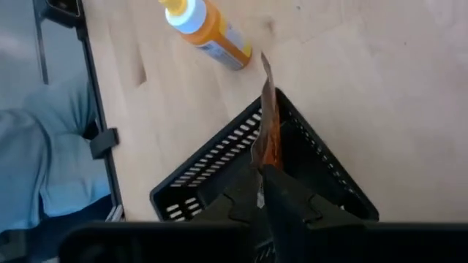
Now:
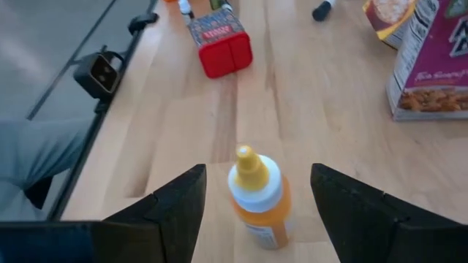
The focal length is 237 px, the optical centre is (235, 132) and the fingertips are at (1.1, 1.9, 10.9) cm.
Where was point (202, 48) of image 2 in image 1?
out of view
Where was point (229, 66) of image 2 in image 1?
out of view
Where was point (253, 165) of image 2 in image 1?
out of view
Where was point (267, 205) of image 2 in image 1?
[196, 21]
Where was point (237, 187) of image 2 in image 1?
[171, 17]
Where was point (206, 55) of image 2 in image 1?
out of view
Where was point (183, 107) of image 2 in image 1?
out of view
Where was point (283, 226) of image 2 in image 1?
[223, 36]
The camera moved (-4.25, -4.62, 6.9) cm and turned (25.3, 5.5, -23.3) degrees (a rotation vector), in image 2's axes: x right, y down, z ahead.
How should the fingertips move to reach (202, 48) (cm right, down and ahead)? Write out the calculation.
Same point in image 1: out of view, so can't triangulate
Depth ≈ 28.2 cm
Right of the camera = (x − centre x) × depth / focal length = (202 − 235) × 28.2 / 237 = -3.9 cm
Down from the camera = (y − centre y) × depth / focal length = (48 − 132) × 28.2 / 237 = -10.0 cm
Offset = (right, down, depth) − fingertips = (-3.9, -10.0, 28.2) − (1.1, 1.9, 10.9) = (-5.0, -11.9, 17.3) cm
Is that point where the fingertips would close? no
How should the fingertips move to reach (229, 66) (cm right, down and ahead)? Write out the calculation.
Same point in image 1: out of view, so can't triangulate
Depth ≈ 30.7 cm
Right of the camera = (x − centre x) × depth / focal length = (229 − 235) × 30.7 / 237 = -0.8 cm
Down from the camera = (y − centre y) × depth / focal length = (66 − 132) × 30.7 / 237 = -8.5 cm
Offset = (right, down, depth) − fingertips = (-0.8, -8.5, 30.7) − (1.1, 1.9, 10.9) = (-1.9, -10.4, 19.8) cm
Is that point where the fingertips would close? no
